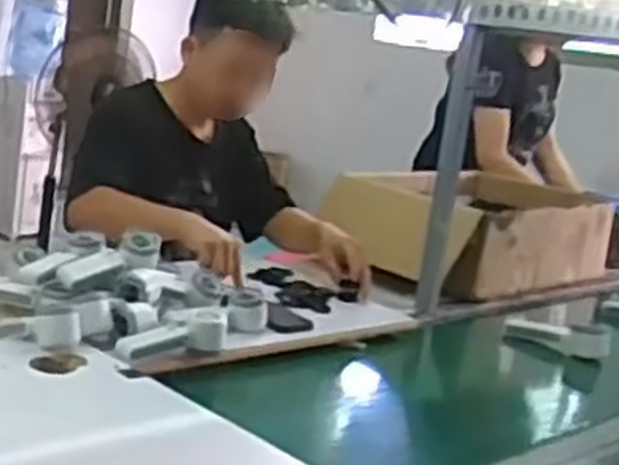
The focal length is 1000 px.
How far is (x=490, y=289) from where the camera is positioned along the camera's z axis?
1982 millimetres

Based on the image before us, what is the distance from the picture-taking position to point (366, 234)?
207.7 centimetres

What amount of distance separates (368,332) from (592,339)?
38.9cm

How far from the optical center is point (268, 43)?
178.4 centimetres

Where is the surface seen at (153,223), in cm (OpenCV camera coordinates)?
(-25.1, -1.4, 160.4)

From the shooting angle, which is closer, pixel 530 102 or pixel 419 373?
pixel 419 373

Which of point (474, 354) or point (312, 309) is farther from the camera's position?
point (474, 354)

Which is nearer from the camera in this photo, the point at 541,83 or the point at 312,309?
the point at 312,309

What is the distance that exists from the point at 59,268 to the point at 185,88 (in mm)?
556

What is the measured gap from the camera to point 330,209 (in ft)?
7.03

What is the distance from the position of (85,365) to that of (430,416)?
3.282ft

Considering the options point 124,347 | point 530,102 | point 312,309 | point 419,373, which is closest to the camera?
point 124,347

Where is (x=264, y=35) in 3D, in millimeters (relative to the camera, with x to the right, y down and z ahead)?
(-81, -347, 1776)

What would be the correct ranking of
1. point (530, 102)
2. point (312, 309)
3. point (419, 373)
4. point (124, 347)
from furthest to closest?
1. point (530, 102)
2. point (419, 373)
3. point (312, 309)
4. point (124, 347)

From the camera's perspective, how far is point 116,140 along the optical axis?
1888 mm

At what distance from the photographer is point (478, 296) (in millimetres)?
1972

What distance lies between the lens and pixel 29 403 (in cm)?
115.2

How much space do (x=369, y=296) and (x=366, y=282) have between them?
0.03m

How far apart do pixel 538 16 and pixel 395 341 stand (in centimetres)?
83.5

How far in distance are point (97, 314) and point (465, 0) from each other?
0.64 m

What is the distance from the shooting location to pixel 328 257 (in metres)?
1.86

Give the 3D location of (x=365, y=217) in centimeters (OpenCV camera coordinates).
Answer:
(10.3, -3.2, 207.2)

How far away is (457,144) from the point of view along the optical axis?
1.80 m
